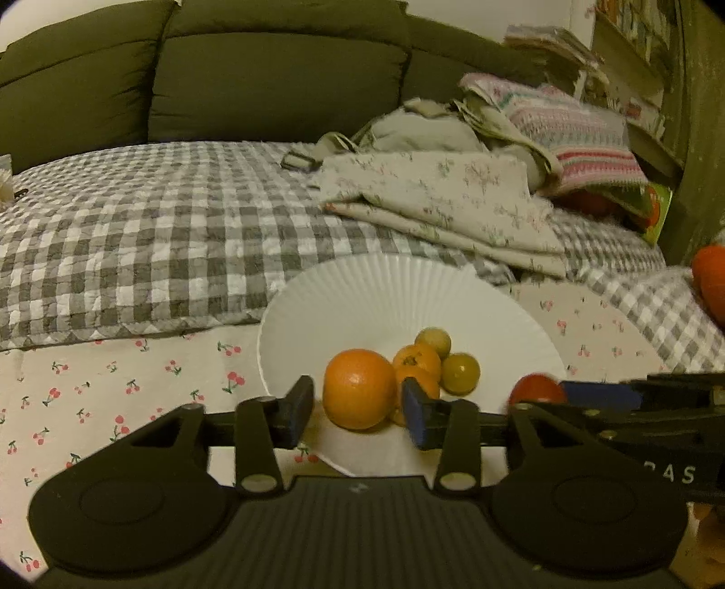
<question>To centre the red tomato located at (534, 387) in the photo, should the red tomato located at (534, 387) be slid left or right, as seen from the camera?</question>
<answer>Left.</answer>
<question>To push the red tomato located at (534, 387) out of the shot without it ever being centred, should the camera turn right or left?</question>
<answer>Left.</answer>
